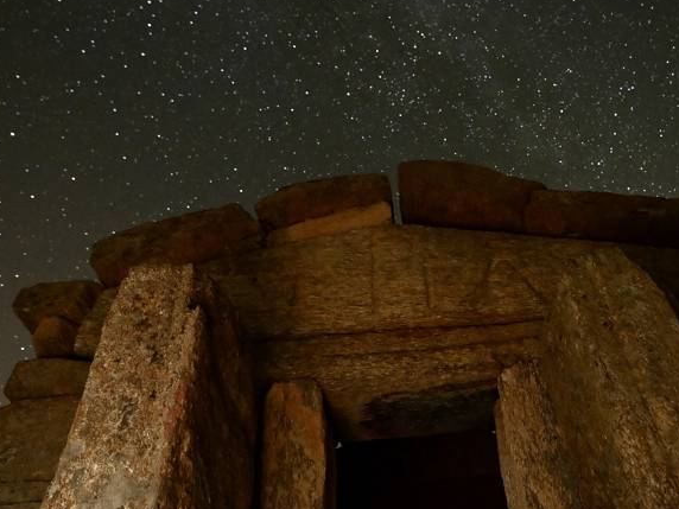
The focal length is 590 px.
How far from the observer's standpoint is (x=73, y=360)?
8.74 ft

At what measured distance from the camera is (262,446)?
2.08 m

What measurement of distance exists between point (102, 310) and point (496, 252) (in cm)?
173

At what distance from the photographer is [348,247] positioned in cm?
258

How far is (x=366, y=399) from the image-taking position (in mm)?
2248

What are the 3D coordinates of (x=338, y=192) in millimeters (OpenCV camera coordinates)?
(7, -278, 2722)

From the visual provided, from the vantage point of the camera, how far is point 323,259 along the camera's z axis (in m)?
2.56

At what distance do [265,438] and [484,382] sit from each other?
32.5 inches

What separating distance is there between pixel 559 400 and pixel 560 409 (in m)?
0.03

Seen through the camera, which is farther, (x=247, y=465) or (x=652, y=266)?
(x=652, y=266)

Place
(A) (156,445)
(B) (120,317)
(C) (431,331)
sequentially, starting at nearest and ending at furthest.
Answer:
(A) (156,445), (B) (120,317), (C) (431,331)

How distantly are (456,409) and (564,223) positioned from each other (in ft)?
3.41

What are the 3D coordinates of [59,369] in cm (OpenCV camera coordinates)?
(-115, 48, 263)

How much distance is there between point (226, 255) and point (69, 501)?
1.41 m

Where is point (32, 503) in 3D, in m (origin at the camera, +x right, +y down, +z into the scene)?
(-1.07, 0.88, 2.23)

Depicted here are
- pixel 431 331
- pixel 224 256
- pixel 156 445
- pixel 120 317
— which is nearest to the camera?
pixel 156 445

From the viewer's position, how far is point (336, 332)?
233 cm

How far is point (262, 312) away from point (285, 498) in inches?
30.0

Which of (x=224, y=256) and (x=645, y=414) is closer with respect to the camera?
(x=645, y=414)

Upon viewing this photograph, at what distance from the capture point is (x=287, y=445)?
2061 millimetres

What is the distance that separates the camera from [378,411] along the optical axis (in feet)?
7.47

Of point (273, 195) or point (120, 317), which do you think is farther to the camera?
point (273, 195)

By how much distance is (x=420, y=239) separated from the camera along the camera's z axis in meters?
2.57
